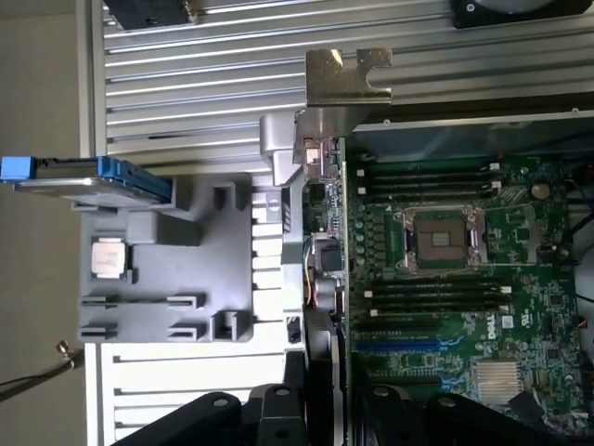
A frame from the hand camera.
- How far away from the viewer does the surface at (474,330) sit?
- 0.404 m
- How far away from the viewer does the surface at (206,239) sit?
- 0.450 m
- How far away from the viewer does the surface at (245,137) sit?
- 0.462 m
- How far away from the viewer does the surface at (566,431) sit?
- 0.390 m
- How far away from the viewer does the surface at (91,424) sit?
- 0.451 m
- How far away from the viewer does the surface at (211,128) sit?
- 0.468 m
